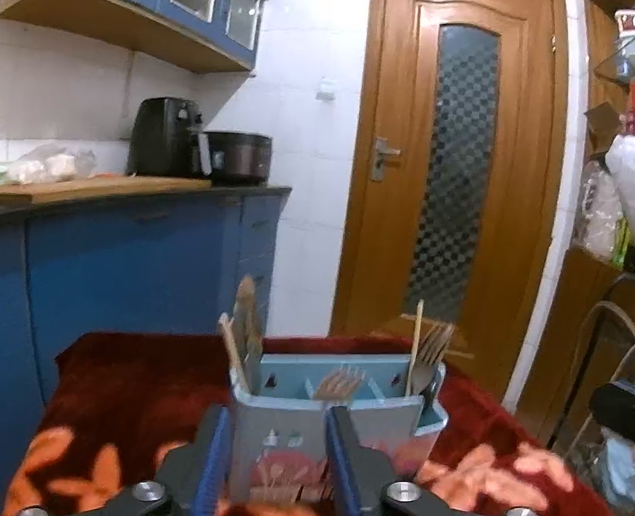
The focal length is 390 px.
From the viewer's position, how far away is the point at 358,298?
1.689 m

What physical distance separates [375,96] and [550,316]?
1.109 meters

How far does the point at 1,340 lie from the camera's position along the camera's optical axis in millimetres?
492

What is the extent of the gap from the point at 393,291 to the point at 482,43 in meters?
1.149

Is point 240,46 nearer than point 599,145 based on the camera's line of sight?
No

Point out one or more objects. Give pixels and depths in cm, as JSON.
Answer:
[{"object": "red blanket", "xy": [137, 394], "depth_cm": 39.3}]

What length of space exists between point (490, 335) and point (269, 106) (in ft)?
4.481

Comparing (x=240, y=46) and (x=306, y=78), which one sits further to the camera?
(x=306, y=78)

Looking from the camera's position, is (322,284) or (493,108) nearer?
(493,108)

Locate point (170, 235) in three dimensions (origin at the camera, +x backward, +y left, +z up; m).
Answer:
(-0.965, 0.373, 0.065)

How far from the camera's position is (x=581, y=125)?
4.190 ft

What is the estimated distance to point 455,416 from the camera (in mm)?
443

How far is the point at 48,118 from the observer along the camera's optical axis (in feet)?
3.196

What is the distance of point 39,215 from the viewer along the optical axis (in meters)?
0.550

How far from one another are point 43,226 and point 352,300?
4.318ft

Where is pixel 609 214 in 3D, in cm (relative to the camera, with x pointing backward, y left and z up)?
(-108.4, -100.5, 19.0)

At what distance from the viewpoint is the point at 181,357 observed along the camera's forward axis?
0.498m

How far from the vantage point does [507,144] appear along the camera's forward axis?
1.423m
